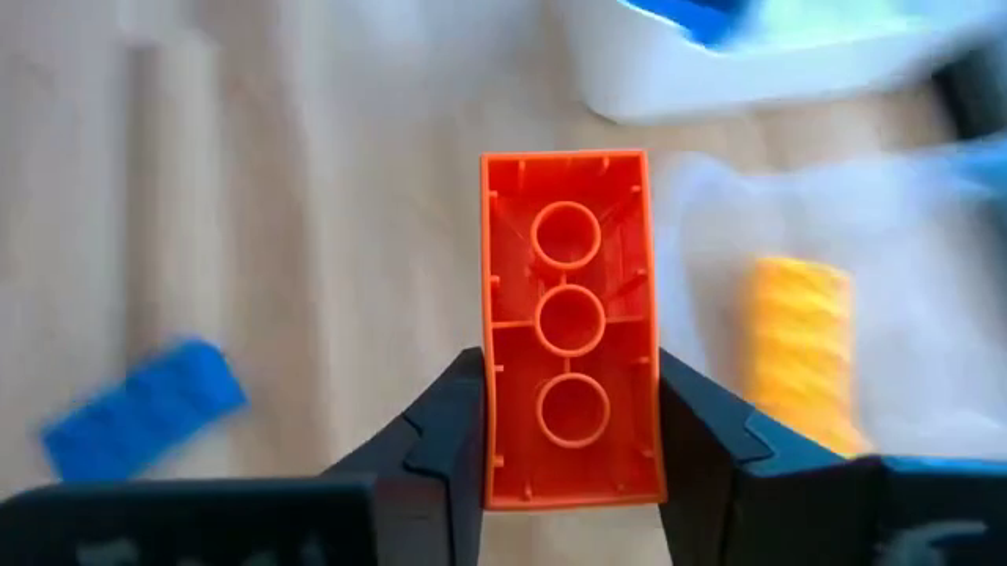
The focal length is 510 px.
- the yellow block @ <803, 354> depth (from camera): 0.205 m
- gripper opening for the red block @ <565, 315>: 0.030 m
- Distance (the yellow block @ <803, 354>, the red block @ <565, 315>): 0.155 m
